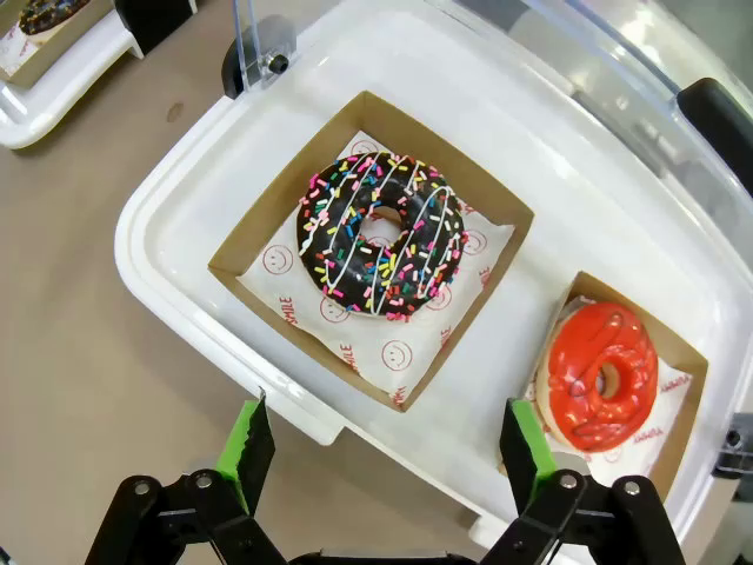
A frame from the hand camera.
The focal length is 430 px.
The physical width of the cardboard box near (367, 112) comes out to 13 centimetres.
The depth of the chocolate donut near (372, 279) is 21 centimetres.
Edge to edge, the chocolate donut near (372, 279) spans 9 centimetres.
